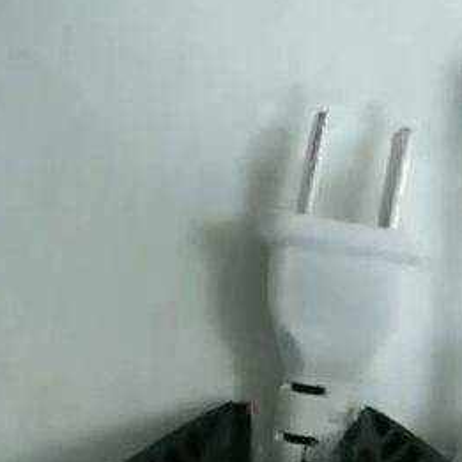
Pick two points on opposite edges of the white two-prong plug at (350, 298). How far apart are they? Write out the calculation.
Real size: about 1.9 cm
Endpoints: (271, 301), (399, 297)
Apparent size = sqrt((399 - 271)^2 + (301 - 297)^2) = 128 px
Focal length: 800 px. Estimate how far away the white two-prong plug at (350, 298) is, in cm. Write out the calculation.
Distance = focal length * real size / apparent size = 800 * 1.9 / 128 = 11.9 cm
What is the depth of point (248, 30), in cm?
11.7
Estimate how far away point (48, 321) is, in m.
0.12
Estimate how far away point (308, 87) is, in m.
0.12
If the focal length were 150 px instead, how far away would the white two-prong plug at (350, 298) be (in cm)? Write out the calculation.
Distance = focal length * real size / apparent size = 150 * 1.9 / 128 = 2.2 cm
